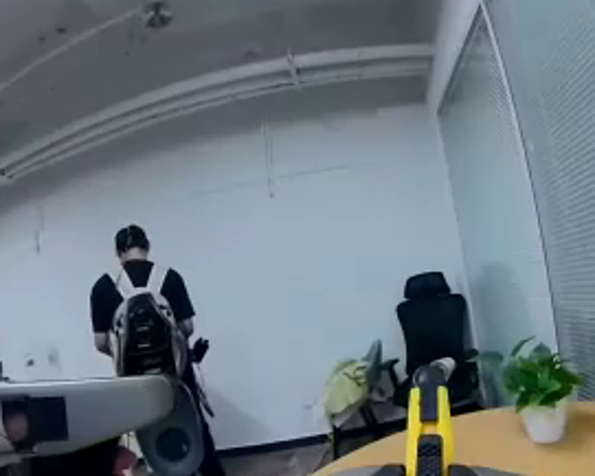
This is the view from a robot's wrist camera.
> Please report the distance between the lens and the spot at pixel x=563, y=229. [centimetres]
87.9cm
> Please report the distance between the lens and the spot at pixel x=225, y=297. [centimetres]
271.6cm
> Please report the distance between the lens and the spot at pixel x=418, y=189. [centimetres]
247.3cm
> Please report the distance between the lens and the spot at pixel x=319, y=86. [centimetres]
285.6cm
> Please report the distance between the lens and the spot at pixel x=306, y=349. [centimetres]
249.2cm
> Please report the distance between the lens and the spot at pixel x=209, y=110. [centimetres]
304.6cm
